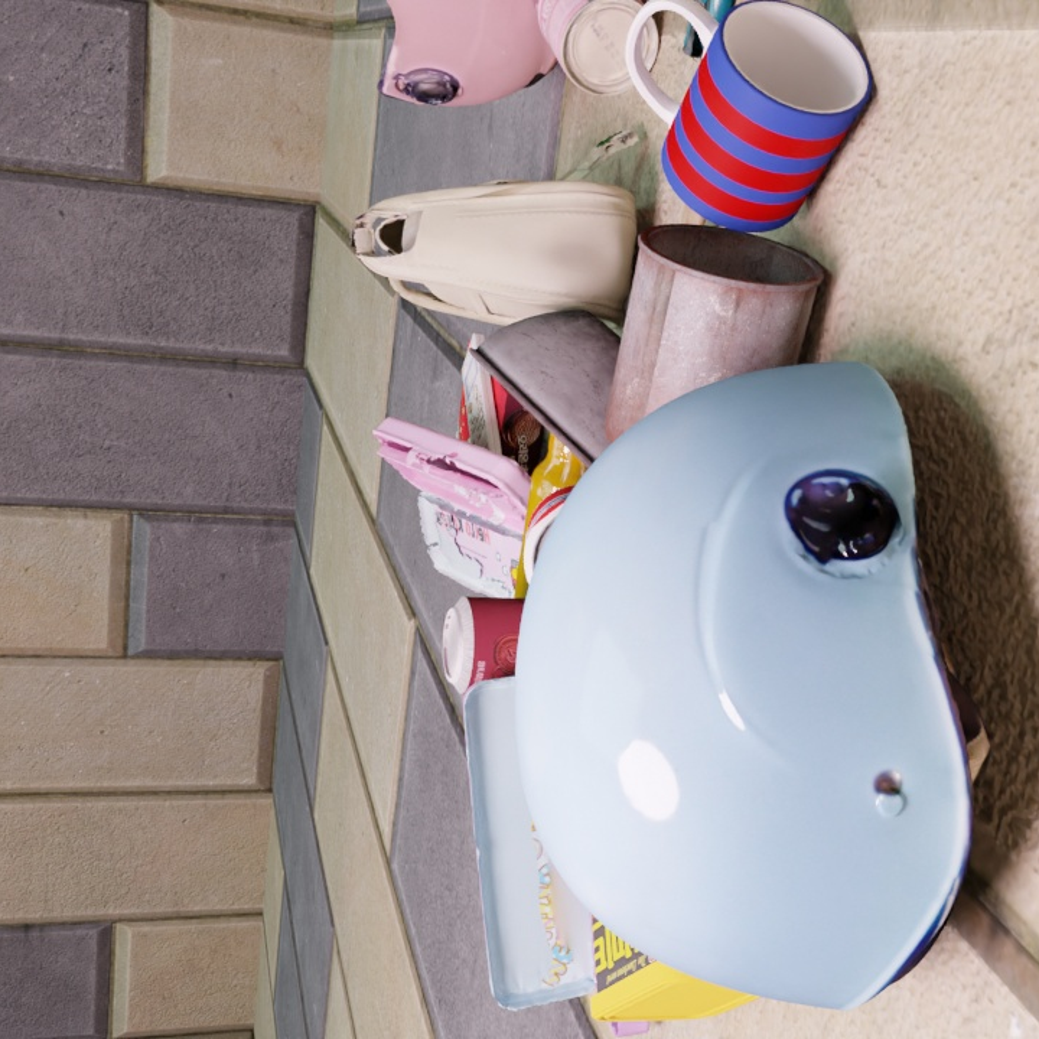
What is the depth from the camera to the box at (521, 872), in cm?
80.4
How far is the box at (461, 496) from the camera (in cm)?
105.0
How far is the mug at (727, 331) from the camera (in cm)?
66.8
